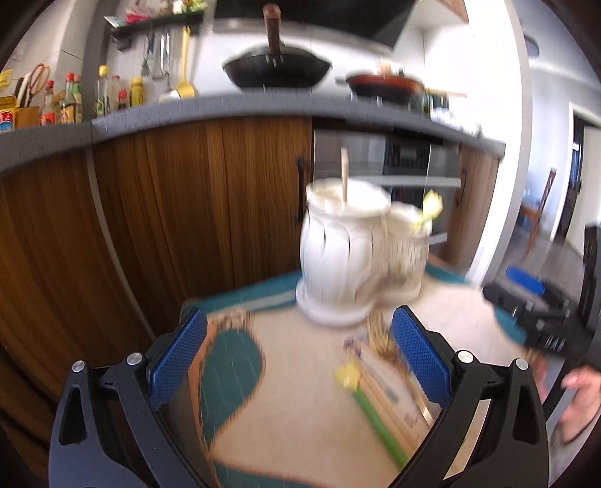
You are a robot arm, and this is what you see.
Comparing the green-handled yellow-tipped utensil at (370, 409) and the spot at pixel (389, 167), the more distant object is the spot at pixel (389, 167).
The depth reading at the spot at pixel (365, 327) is 262 mm.
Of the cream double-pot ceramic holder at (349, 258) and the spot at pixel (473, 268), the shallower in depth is the cream double-pot ceramic holder at (349, 258).
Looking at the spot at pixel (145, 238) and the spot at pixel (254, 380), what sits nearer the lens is the spot at pixel (254, 380).
